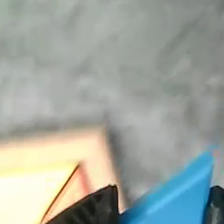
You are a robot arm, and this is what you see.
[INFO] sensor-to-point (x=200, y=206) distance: 0.11 m
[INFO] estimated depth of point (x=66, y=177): 0.15 m
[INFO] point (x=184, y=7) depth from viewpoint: 0.13 m
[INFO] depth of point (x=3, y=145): 0.15 m
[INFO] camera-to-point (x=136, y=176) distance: 0.16 m
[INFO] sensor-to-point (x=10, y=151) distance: 0.15 m
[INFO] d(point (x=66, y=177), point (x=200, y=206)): 0.06 m
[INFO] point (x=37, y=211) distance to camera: 0.16 m
